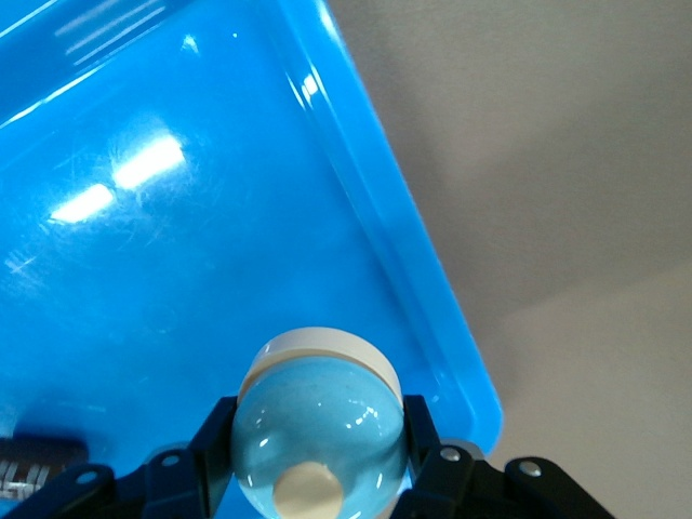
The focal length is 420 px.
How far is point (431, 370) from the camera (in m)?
0.22
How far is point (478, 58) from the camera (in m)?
0.17
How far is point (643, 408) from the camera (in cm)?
23.3
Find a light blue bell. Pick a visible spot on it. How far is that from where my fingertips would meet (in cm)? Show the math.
Where the fingertips would meet: pixel (320, 413), depth ≈ 16.4 cm
Light blue bell: pixel (320, 427), depth ≈ 12.3 cm
Forward = object depth - fingertip depth = 12.3 - 16.4 = -4.1 cm
Right of the fingertips ≈ 0.3 cm
Down from the fingertips ≈ -1.1 cm
Straight-line distance = √(forward² + right² + down²) = √((-4.1)² + 0.3² + (-1.1)²) = 4.3 cm
